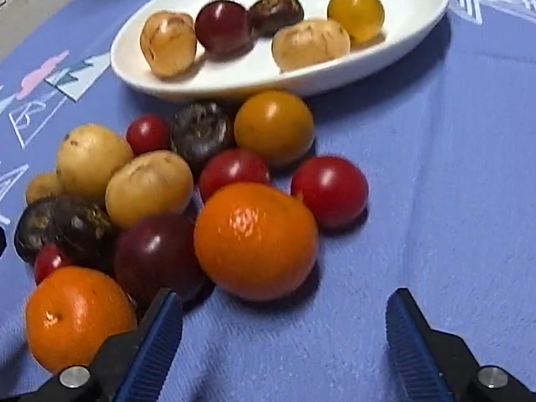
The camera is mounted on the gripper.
what is distance of the orange at 256,239 to the camera
Use inches. Leave out the unit. Answer: 5.3
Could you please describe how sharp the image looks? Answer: Slightly soft, but mostly clear.
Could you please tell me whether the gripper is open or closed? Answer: The gripper is open, with its two fingers spread apart.
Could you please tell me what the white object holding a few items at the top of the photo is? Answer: It appears to be a white dish or plate.
